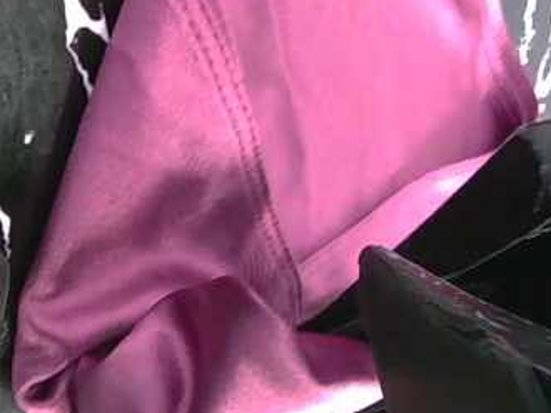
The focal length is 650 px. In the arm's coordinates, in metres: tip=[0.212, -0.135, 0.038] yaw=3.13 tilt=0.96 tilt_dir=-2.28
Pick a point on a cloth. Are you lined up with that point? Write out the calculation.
Cloth: at (309, 74)
Going straight down, the gripper lands at: (115, 238)
Offset right in the picture ≈ 0.085 m
Offset up in the picture ≈ 0.041 m
Picture right, in the arm's axes = (cos(yaw), sin(yaw)) = (cos(3.13), sin(3.13)) = (-1.000, 0.012)
Picture up, in the arm's axes = (-sin(yaw), cos(yaw)) = (-0.012, -1.000)
Move = offset right * picture right + offset up * picture up = 0.085 * (-1.000, 0.012) + 0.041 * (-0.012, -1.000) = (-0.085, -0.040) m
Target = tip + move = (0.212, -0.135) + (-0.085, -0.040) = (0.127, -0.175) m
Length of the move = sqrt((-0.085)^2 + (-0.040)^2) = 0.094 m
Lined up (within 0.02 m)? 0.094 >= 0.02, so no
